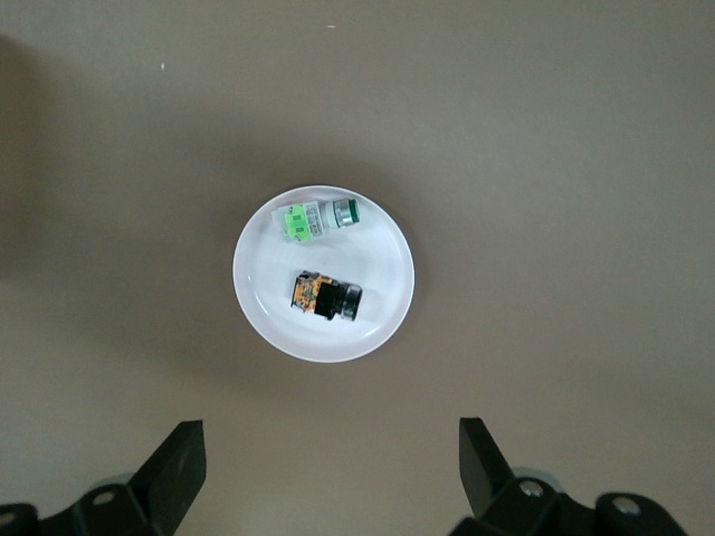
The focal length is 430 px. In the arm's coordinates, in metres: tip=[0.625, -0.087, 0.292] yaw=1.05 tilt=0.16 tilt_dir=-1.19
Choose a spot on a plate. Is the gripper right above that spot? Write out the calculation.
Plate: pixel (365, 254)
Spot straight below the gripper: (374, 261)
Error right in the image ≈ -0.008 m
Error up in the image ≈ 0.008 m
Image right, in the arm's axes = (cos(yaw), sin(yaw)) = (cos(1.05), sin(1.05)) = (0.498, 0.867)
Image up, in the arm's axes = (-sin(yaw), cos(yaw)) = (-0.867, 0.498)
Move = error right × image right + error up × image up = -0.008 × (0.498, 0.867) + 0.008 × (-0.867, 0.498) = (-0.011, -0.003) m
New position = tip + move = (0.625, -0.087) + (-0.011, -0.003) = (0.614, -0.090) m
Length of the move = √((-0.011)² + (-0.003)²) = 0.011 m
Lined up (within 0.02 m)? 0.011 < 0.02, so yes
